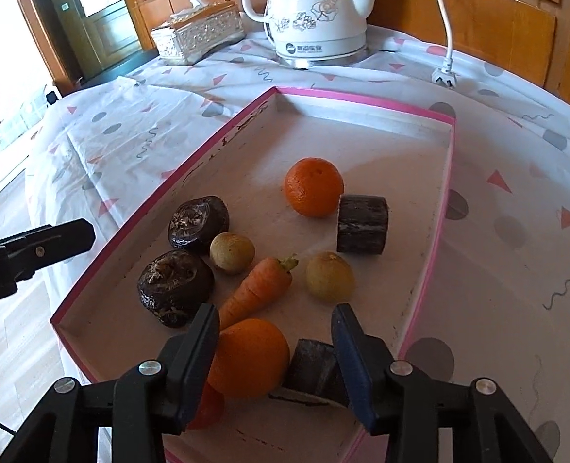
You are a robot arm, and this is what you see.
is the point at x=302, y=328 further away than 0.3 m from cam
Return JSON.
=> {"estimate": false}
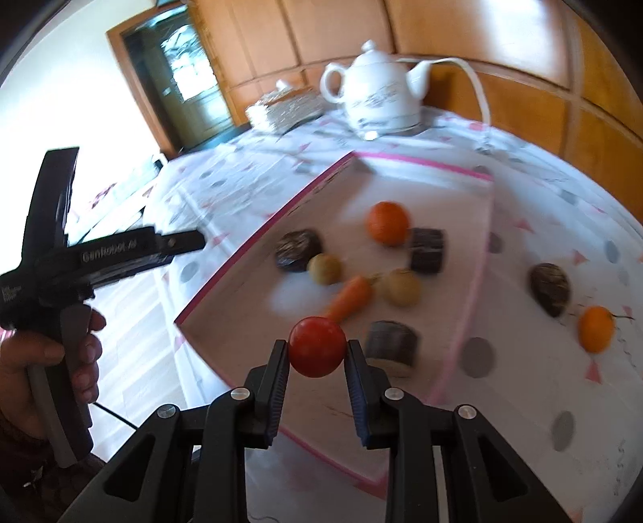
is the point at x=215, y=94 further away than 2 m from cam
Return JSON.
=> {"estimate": true}
